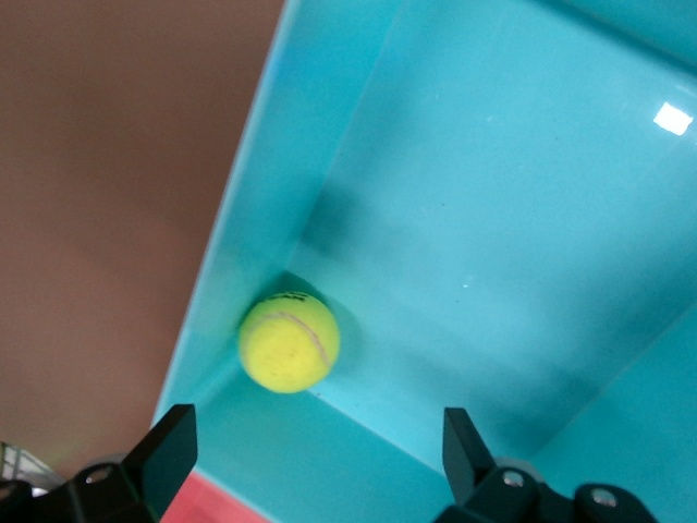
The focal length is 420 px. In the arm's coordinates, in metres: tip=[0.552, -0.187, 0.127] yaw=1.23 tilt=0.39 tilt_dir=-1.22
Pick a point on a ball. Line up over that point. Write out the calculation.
Ball: pixel (289, 343)
Where the gripper would land: (392, 285)
Gap right in the picture ≈ -0.055 m
Gap up in the picture ≈ -0.026 m
Picture right, in the arm's axes = (cos(yaw), sin(yaw)) = (cos(1.23), sin(1.23)) = (0.334, 0.942)
Picture up, in the arm's axes = (-sin(yaw), cos(yaw)) = (-0.942, 0.334)
Move = gap right × picture right + gap up × picture up = -0.055 × (0.334, 0.942) + (-0.026) × (-0.942, 0.334) = (0.006, -0.060) m
New position = tip + move = (0.552, -0.187) + (0.006, -0.060) = (0.558, -0.247) m
Length of the move = √(0.006² + (-0.060)²) = 0.060 m
Already lined up (within 0.02 m)? 0.060 ≥ 0.02, so no
